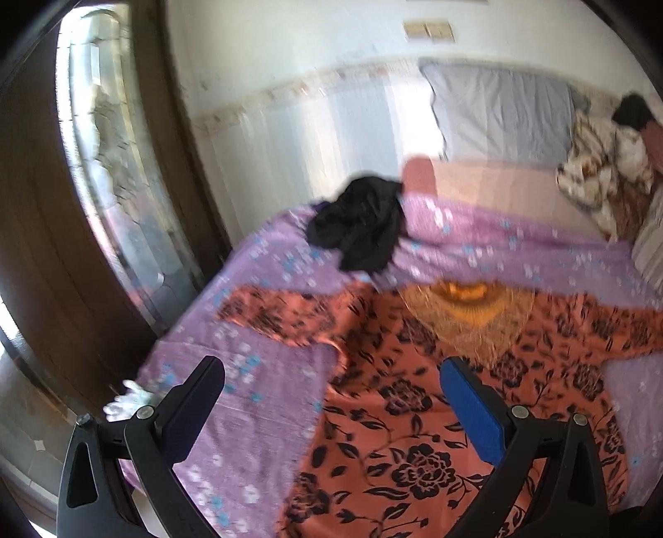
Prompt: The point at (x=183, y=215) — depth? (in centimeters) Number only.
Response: 92.7

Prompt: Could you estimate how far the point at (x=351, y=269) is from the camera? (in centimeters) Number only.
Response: 60.5

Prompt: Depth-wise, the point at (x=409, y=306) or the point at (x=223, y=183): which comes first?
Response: point at (x=409, y=306)

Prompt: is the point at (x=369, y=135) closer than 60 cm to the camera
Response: No

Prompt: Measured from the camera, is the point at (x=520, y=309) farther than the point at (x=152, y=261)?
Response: No

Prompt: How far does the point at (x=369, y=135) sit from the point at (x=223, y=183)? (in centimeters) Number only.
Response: 74.2

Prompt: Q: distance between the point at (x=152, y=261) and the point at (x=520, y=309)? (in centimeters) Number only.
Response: 113.5

